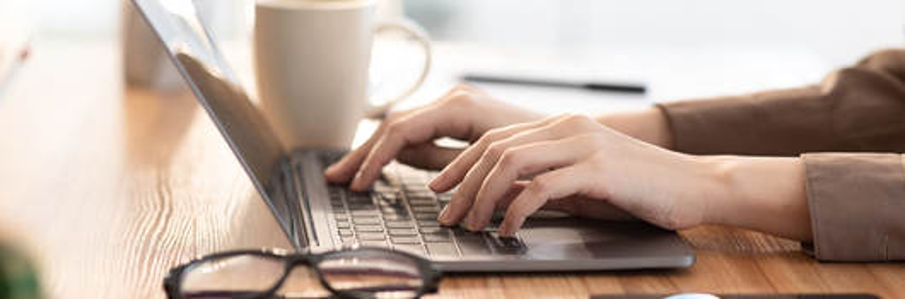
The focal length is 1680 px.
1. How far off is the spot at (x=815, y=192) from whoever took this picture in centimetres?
Approximately 91.2 centimetres.
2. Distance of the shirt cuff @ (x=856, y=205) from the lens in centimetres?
Approximately 90.6 centimetres.
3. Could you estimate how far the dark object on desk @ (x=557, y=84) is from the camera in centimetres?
Approximately 132.9 centimetres.
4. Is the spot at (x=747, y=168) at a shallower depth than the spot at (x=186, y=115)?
Yes.
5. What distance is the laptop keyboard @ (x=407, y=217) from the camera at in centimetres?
Approximately 94.3 centimetres.
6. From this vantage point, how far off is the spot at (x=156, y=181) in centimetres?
Approximately 103.9 centimetres.
